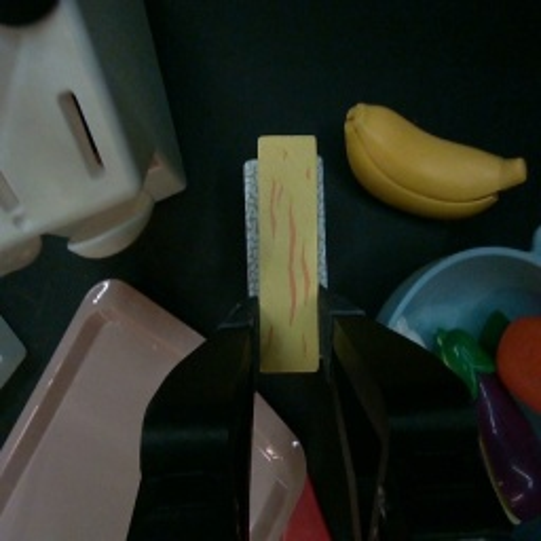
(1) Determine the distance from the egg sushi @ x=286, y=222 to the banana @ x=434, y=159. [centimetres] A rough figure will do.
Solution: 9
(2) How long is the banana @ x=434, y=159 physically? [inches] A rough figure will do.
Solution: 3
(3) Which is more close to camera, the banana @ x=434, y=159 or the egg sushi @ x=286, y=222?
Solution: egg sushi
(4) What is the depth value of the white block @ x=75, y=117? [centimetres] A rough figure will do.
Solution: 8
